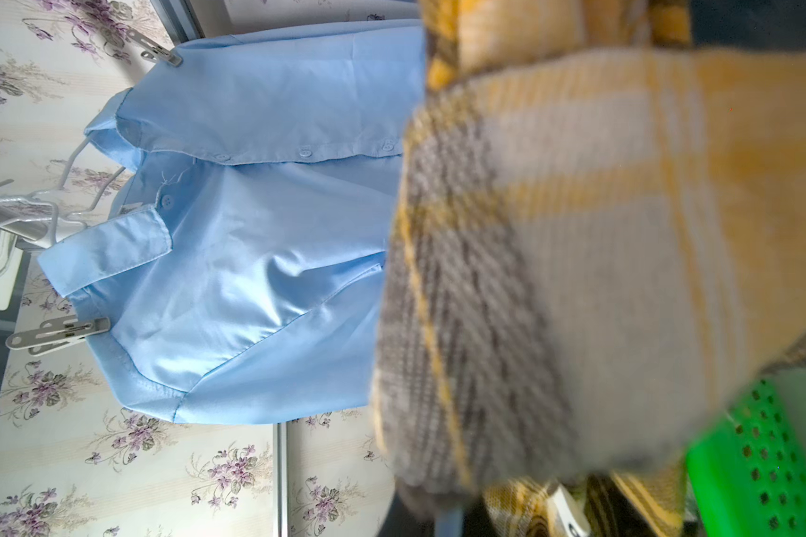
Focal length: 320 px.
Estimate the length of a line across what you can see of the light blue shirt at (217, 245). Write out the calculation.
Real size ≈ 40.3 cm
Edges: (186, 422), (256, 33)
Size in the image = √((256 - 186)² + (422 - 33)²) = 395 px
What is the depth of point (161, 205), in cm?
28.8
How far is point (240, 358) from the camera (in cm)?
28.4
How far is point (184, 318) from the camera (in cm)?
28.0
